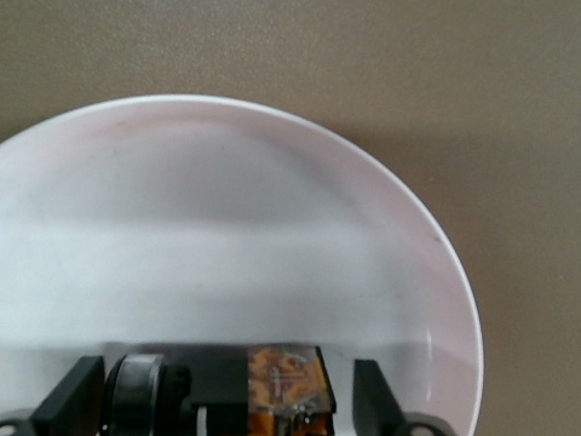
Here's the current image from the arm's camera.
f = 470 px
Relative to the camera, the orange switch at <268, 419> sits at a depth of 0.131 m.
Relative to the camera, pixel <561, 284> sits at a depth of 0.169 m.
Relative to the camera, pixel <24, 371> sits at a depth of 0.153 m.
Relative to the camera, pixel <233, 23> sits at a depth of 0.136 m.
